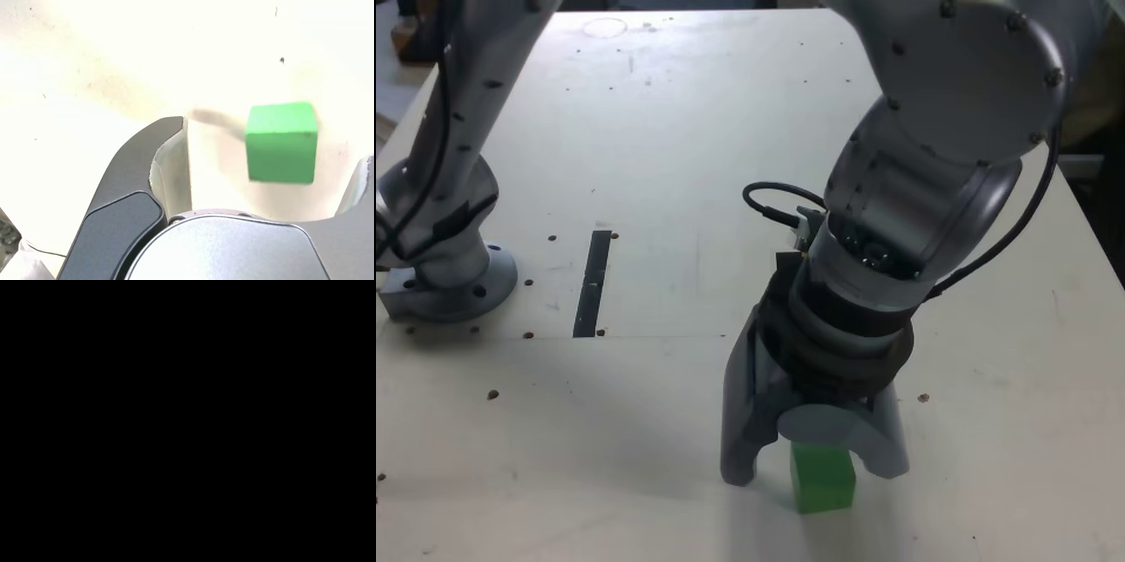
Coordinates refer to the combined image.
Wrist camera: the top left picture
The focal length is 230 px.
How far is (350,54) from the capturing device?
134 mm

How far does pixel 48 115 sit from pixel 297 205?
0.899ft

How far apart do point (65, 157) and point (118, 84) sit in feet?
0.481

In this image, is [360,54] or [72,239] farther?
[72,239]

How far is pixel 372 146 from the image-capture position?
158 millimetres

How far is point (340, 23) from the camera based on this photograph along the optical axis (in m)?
0.128

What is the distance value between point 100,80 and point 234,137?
0.424ft

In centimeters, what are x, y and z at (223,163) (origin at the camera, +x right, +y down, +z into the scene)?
(3.5, 2.1, 20.9)

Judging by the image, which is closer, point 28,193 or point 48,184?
point 48,184

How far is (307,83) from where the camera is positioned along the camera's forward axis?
0.493 ft

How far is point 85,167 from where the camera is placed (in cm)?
28.5

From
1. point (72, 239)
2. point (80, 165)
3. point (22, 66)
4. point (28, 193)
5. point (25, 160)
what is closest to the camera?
point (22, 66)

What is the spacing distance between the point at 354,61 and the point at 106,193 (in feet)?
0.509

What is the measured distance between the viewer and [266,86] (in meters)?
0.160

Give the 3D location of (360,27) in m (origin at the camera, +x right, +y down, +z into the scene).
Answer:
(0.097, -0.063, 0.126)

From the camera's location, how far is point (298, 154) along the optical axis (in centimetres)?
13.8

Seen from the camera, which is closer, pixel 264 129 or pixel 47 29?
pixel 264 129

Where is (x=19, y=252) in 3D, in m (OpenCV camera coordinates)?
(-0.595, 0.406, 0.813)

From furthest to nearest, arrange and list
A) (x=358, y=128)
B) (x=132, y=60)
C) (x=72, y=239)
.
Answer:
(x=72, y=239) > (x=132, y=60) > (x=358, y=128)

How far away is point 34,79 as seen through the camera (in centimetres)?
23.0

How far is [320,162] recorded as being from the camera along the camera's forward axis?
0.582 ft

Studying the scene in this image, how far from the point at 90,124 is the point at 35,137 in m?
0.103

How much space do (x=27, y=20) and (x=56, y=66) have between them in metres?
0.041
